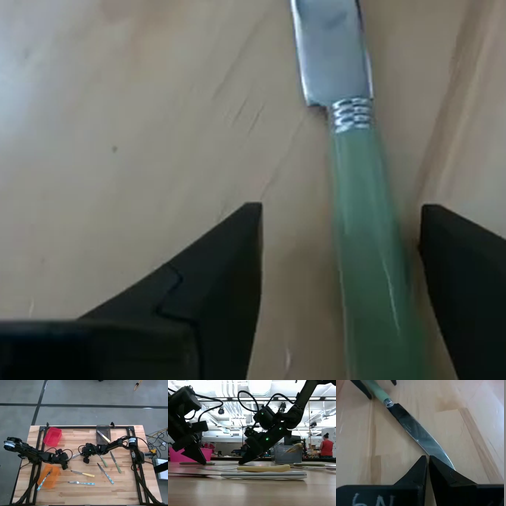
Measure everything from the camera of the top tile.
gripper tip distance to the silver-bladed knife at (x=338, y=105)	31 millimetres
